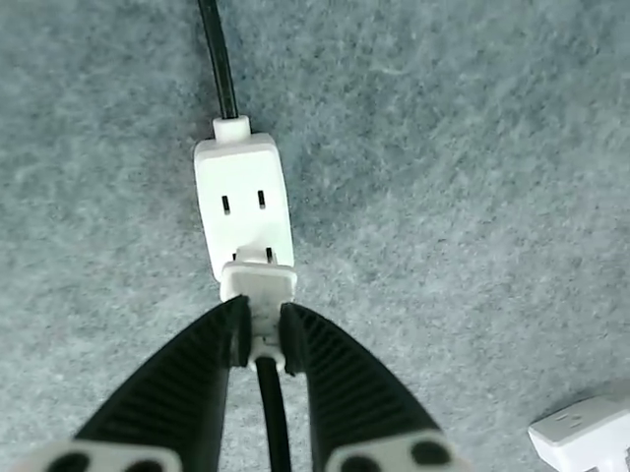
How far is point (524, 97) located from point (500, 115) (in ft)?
0.045

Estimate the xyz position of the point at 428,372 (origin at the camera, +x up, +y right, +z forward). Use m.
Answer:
(-0.084, 0.072, 0.267)

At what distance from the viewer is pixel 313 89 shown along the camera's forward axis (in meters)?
0.181

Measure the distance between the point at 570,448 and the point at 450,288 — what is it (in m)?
0.142

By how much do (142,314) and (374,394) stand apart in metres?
0.130

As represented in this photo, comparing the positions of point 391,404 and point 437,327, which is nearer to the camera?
point 391,404

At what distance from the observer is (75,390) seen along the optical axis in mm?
196

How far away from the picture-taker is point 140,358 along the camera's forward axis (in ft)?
0.657

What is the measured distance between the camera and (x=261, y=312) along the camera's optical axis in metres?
0.130

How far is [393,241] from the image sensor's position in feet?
0.734

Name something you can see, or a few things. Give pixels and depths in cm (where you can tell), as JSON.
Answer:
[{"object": "small white two-prong plug", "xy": [258, 282]}, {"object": "white outlet socket", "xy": [242, 201], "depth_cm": 16.0}]

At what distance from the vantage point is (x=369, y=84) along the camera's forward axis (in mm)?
187

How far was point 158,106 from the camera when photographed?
0.534ft

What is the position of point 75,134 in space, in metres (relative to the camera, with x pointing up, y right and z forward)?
(0.034, -0.080, 0.155)

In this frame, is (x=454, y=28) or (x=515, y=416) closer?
(x=454, y=28)

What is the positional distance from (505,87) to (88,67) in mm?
172

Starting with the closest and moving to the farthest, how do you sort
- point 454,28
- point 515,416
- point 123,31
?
point 123,31
point 454,28
point 515,416

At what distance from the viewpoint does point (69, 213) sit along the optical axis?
0.164 metres
